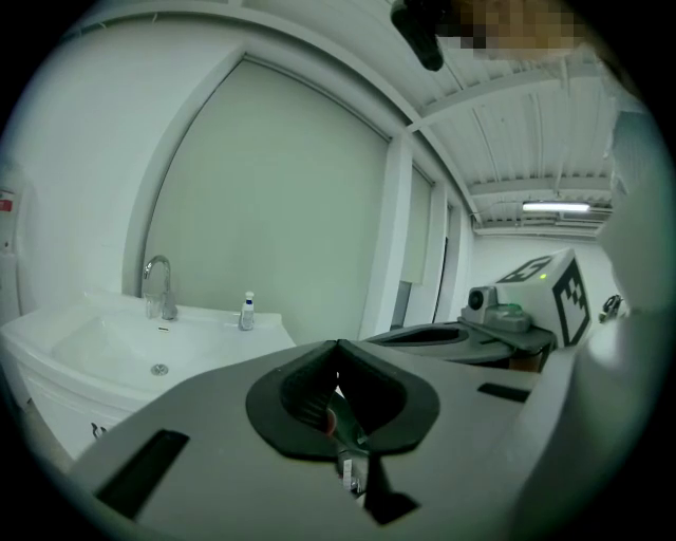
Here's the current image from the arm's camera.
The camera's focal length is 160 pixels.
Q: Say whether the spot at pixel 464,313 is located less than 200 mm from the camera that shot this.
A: Yep.
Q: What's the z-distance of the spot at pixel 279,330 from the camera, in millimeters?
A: 658
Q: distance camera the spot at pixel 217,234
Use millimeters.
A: 679
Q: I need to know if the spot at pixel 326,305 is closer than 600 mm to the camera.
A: Nope.
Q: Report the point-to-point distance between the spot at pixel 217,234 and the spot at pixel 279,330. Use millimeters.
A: 561
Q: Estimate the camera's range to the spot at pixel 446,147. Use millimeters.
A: 1400
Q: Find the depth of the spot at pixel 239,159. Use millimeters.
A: 681
